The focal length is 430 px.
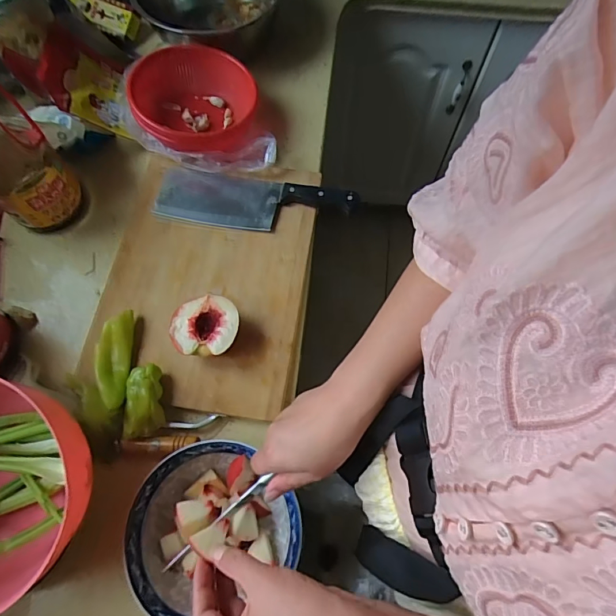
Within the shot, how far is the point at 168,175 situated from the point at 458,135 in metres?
0.876

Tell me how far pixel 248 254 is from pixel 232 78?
0.811ft

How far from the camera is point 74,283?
56.2 centimetres

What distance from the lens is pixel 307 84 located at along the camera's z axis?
645 mm

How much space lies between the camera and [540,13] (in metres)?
0.692

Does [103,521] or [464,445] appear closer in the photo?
[464,445]

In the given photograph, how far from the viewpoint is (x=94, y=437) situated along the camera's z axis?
0.483 meters

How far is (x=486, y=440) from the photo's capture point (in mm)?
196

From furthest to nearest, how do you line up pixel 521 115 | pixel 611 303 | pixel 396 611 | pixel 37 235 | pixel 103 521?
1. pixel 37 235
2. pixel 103 521
3. pixel 396 611
4. pixel 521 115
5. pixel 611 303

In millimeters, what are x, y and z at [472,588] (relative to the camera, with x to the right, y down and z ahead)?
(87, 147, 226)

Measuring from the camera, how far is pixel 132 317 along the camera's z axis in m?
0.514

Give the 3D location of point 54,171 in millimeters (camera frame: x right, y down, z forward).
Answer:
(-306, -165, 520)

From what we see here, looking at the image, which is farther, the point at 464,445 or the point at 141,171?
the point at 141,171

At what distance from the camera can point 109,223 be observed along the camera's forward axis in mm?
575

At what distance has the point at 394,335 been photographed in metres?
0.352

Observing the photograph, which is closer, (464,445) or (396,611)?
(464,445)

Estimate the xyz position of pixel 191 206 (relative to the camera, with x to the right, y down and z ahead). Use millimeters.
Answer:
(-157, -138, 584)

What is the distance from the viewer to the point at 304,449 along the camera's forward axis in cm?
36.7

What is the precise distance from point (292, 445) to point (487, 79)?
1006 millimetres

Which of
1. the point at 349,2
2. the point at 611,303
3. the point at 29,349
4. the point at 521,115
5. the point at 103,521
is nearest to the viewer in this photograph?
the point at 611,303

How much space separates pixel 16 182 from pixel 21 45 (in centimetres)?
19.4

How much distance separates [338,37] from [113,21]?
366 millimetres

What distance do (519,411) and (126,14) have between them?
0.738 meters
